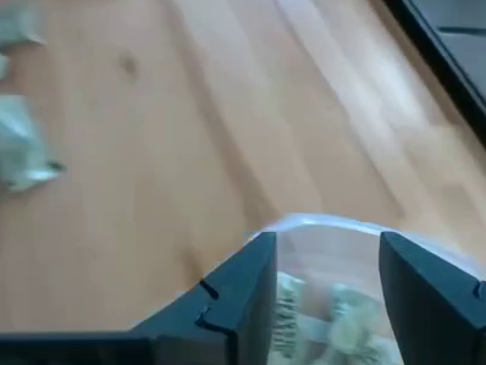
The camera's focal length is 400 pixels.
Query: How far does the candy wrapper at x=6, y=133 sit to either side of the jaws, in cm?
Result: 15.8 cm to the left.
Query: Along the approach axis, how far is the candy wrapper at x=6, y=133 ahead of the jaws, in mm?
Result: Around 98 mm.
